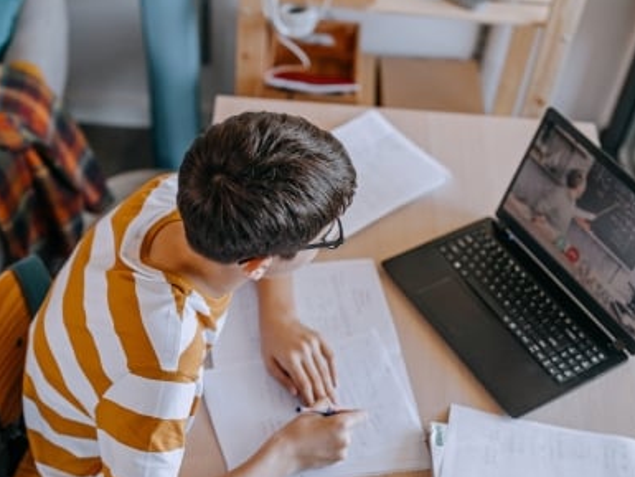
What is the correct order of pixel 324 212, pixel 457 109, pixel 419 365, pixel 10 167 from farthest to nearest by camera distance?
pixel 457 109 → pixel 10 167 → pixel 419 365 → pixel 324 212

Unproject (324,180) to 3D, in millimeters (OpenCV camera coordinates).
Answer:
(8, -69, 1086)

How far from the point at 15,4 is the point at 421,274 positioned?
1192 millimetres

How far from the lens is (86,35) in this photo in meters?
2.58

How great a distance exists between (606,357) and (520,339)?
0.13 metres

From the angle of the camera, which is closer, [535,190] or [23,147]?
[535,190]

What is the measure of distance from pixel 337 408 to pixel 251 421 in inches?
4.8

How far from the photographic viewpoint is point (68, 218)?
2144mm

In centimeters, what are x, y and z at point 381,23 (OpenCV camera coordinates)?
(18, -59, 254)

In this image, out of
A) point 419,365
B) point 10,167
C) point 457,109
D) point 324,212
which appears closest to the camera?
point 324,212

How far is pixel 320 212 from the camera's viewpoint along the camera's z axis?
3.57 ft

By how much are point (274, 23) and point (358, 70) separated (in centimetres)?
33

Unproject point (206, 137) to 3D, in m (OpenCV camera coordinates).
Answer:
(-0.13, -0.12, 1.10)

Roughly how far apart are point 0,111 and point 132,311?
1035mm

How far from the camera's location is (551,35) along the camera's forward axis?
2081mm

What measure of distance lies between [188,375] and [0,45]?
4.23ft

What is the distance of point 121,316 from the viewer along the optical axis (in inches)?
42.9

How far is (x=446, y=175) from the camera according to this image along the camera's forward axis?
5.27 ft

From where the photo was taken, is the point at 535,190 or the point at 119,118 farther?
the point at 119,118

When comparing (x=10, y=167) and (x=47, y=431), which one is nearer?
(x=47, y=431)

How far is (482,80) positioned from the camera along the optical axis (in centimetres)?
257

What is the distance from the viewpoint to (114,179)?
2.54m

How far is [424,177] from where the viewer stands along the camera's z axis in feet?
5.23
